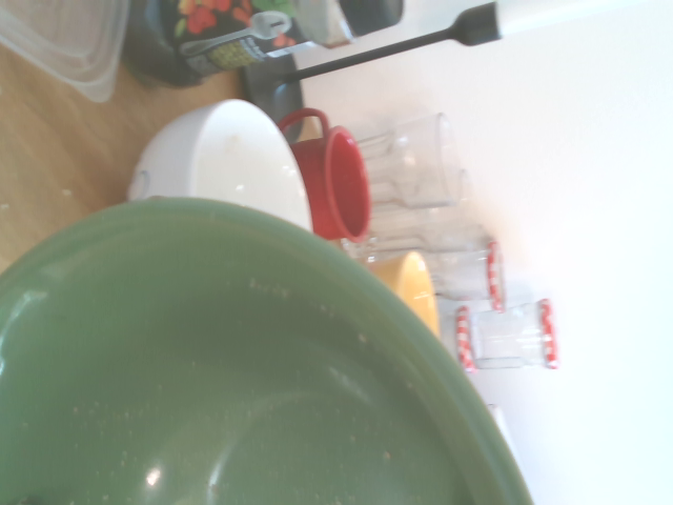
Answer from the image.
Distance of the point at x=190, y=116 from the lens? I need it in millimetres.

334

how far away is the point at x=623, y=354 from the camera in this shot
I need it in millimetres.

696

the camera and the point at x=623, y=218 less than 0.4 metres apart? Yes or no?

no

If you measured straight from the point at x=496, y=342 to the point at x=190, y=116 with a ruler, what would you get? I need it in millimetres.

490

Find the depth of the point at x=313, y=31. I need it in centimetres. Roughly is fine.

33

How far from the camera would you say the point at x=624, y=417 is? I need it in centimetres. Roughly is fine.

73

